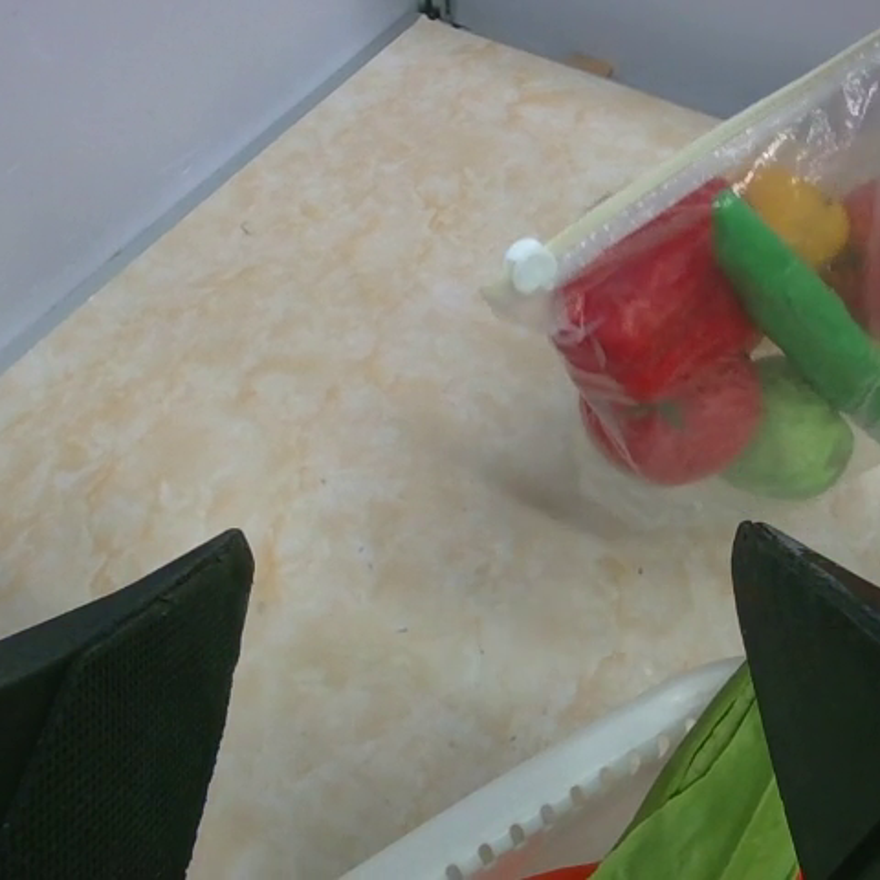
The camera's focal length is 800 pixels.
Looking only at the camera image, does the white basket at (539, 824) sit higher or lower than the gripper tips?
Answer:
Lower.
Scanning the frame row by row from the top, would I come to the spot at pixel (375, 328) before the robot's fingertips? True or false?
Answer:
True.
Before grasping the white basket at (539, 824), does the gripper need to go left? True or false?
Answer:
False.
